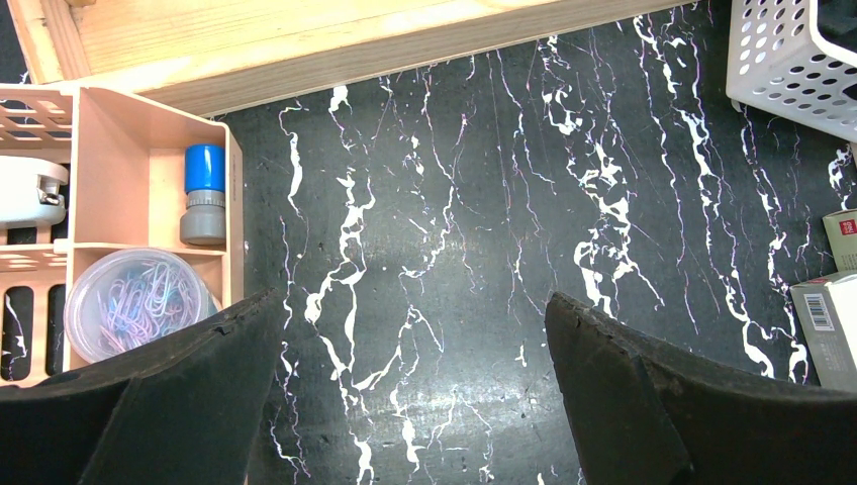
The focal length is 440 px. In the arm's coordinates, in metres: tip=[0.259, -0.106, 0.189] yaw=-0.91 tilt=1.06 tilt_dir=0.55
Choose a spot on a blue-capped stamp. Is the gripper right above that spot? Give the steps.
Blue-capped stamp: pixel (204, 192)
Spot straight below the gripper: (368, 312)
Error right in the image ≈ -0.109 m
Error up in the image ≈ 0.073 m
Image right, in the arm's axes = (cos(yaw), sin(yaw)) = (cos(-0.91), sin(-0.91)) = (0.614, -0.790)
Image up, in the arm's axes = (-sin(yaw), cos(yaw)) = (0.790, 0.614)
Move = error right × image right + error up × image up = -0.109 × (0.614, -0.790) + 0.073 × (0.790, 0.614) = (-0.009, 0.131) m
New position = tip + move = (0.259, -0.106) + (-0.009, 0.131) = (0.250, 0.025) m
Distance to move = √((-0.009)² + 0.131²) = 0.131 m
Lined up (within 0.02 m)? 0.131 ≥ 0.02, so no
